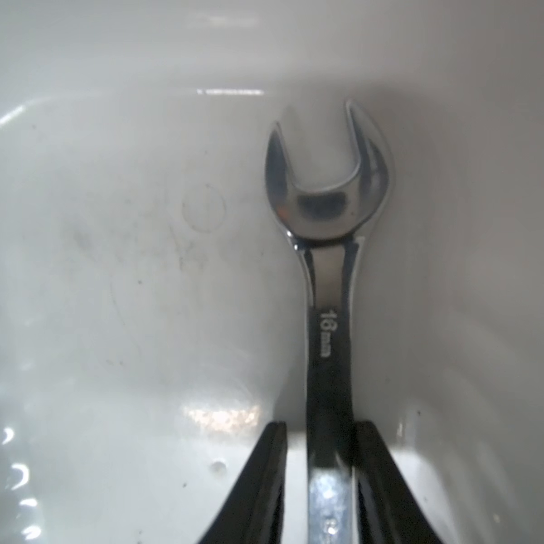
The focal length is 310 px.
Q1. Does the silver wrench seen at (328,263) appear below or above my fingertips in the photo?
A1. above

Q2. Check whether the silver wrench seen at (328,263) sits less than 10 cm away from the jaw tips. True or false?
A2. true

